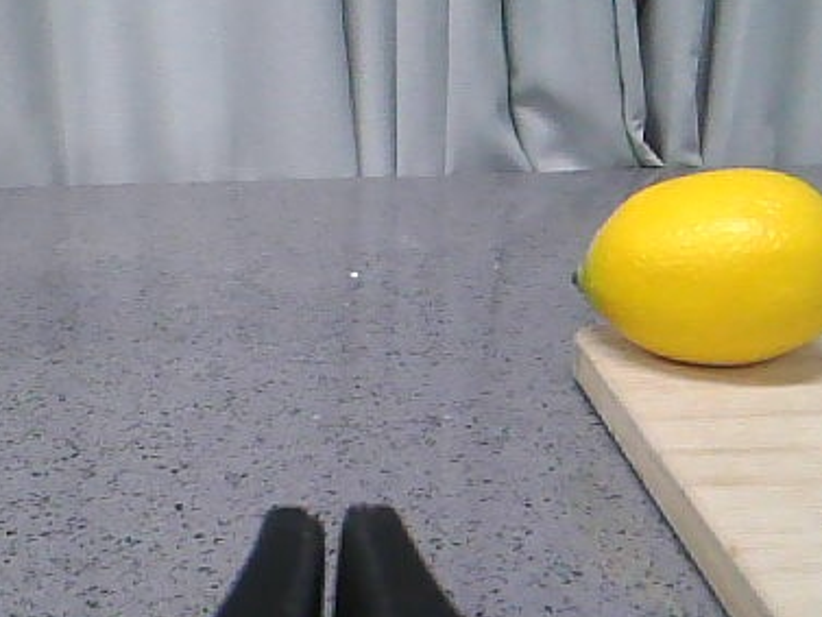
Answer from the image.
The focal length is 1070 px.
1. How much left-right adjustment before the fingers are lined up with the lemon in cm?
Something like 12.8 cm right.
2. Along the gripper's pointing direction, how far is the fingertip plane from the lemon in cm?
I'd say 22.4 cm.
